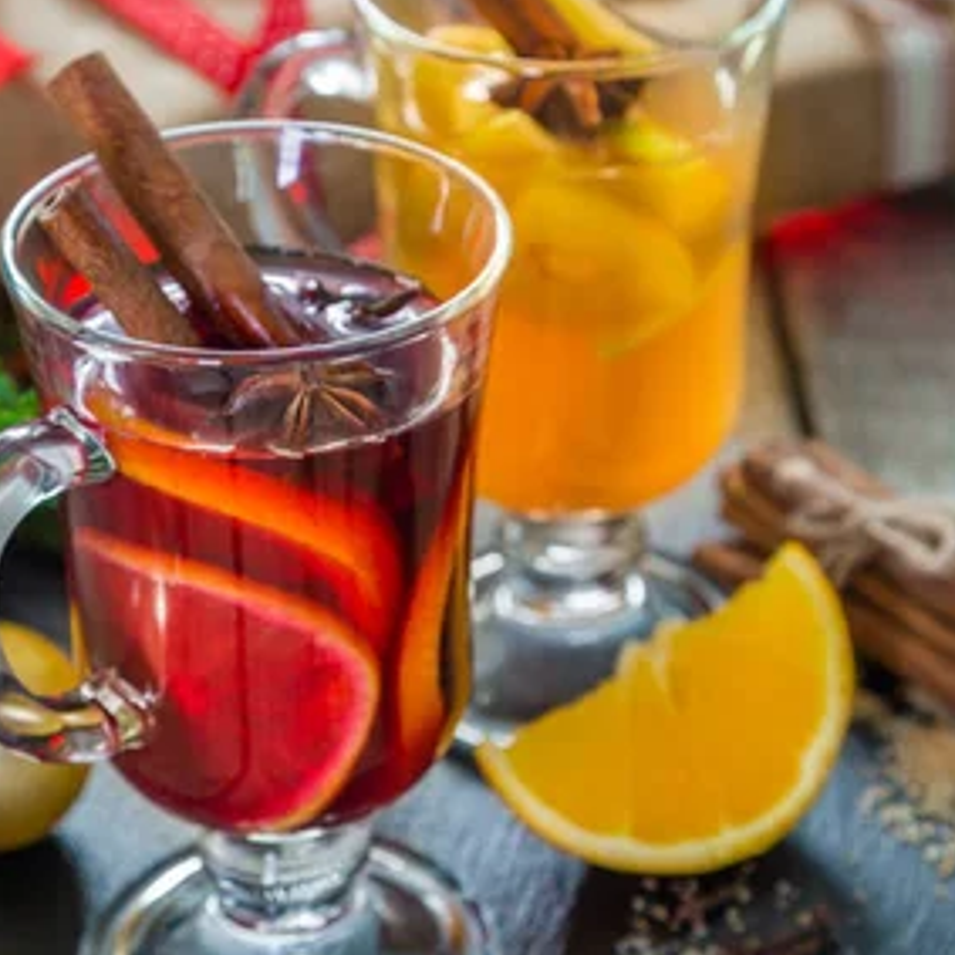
### What distance is the glass mug with red mulled wine located at x=251, y=602 from the camera at? No need to be exact.
59 centimetres

